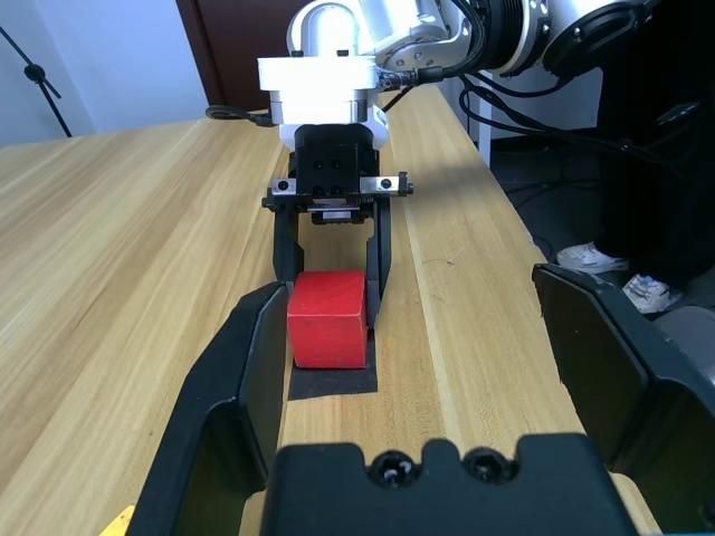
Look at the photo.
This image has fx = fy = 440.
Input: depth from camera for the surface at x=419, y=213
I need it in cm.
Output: 37.8 centimeters
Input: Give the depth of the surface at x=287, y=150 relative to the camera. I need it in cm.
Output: 53.9 centimeters
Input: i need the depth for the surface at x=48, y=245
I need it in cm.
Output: 40.9 centimeters
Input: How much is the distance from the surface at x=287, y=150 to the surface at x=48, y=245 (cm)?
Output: 27.2 centimeters
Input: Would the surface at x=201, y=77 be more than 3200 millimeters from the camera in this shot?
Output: no
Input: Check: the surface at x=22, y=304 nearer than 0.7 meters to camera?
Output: yes
